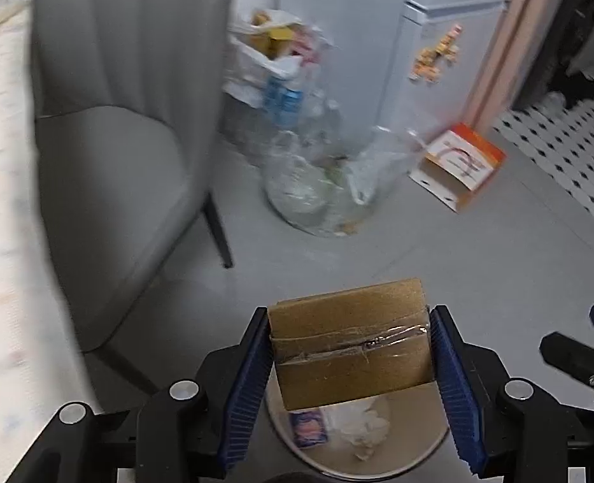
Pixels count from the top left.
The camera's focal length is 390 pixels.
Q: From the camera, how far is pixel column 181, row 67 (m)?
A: ~0.516 meters.
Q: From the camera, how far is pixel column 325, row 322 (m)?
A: ~0.108 meters.
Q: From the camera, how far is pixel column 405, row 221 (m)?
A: ~1.109 meters.
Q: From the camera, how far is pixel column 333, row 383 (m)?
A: ~0.105 meters.
